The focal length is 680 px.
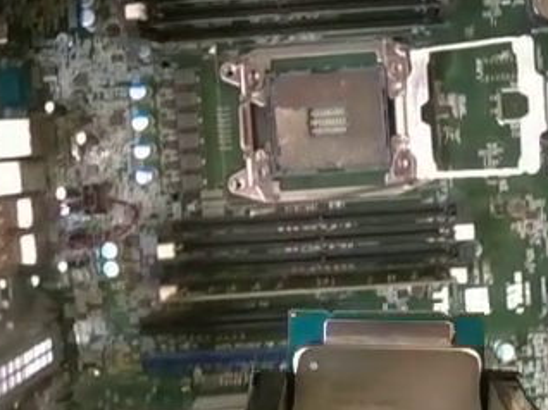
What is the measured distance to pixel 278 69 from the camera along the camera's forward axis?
1.106 feet

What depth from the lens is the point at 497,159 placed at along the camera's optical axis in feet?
1.084

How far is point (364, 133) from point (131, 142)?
0.116 meters

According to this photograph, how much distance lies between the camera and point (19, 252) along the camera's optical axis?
34.1cm

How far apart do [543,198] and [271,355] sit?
157mm

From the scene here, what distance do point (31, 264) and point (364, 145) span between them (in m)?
0.174

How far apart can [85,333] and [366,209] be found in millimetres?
156

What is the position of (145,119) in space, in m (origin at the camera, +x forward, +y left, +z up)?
(0.338, 0.062, 0.042)

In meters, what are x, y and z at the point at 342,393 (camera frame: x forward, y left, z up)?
(0.156, -0.016, -0.043)

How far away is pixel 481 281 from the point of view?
1.101ft

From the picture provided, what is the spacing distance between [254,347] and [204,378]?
0.036 m

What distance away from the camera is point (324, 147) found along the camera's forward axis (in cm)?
33.6

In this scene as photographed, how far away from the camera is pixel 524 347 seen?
13.22 inches

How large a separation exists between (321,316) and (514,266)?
20.6 cm

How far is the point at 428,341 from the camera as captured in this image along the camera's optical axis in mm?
154

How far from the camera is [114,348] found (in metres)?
0.357

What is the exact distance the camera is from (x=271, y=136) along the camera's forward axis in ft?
1.109

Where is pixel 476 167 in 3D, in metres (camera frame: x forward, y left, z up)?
(0.332, -0.101, 0.018)
